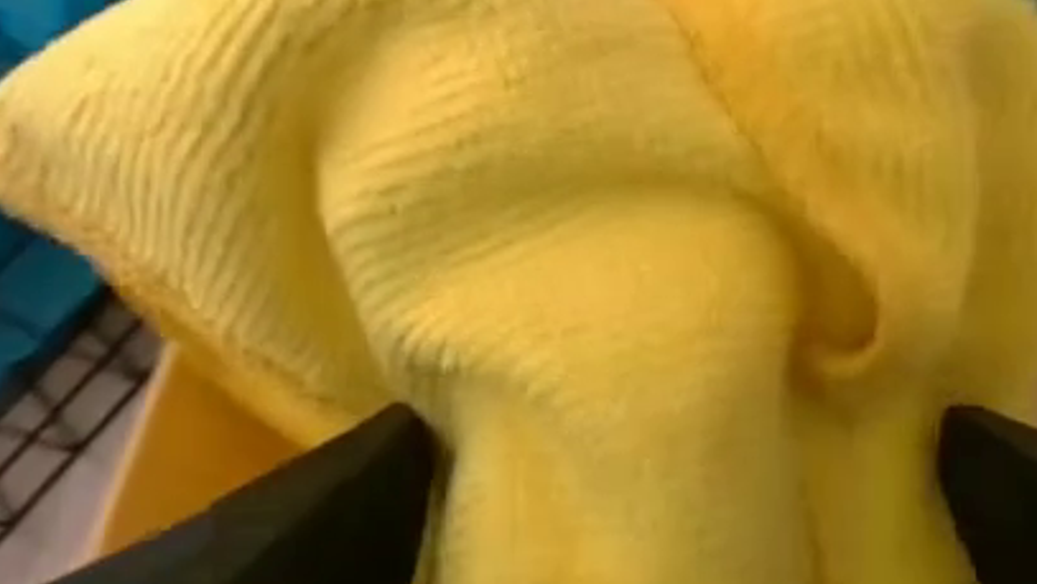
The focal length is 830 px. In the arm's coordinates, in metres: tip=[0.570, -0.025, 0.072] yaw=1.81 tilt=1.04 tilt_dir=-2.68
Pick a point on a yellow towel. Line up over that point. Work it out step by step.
Yellow towel: at (661, 513)
Going straight down, the gripper lands at: (691, 458)
Error right in the image ~ 0.003 m
Error up in the image ~ -0.018 m
Image right, in the arm's axes = (cos(yaw), sin(yaw)) = (cos(1.81), sin(1.81)) = (-0.237, 0.972)
Image up, in the arm's axes = (-sin(yaw), cos(yaw)) = (-0.972, -0.237)
Move = error right * image right + error up * image up = 0.003 * (-0.237, 0.972) + (-0.018) * (-0.972, -0.237) = (0.017, 0.007) m
Target = tip + move = (0.570, -0.025) + (0.017, 0.007) = (0.587, -0.018) m
Length of the move = sqrt(0.017**2 + 0.007**2) = 0.018 m
Already lined up (within 0.02 m)? 0.018 < 0.02, so yes
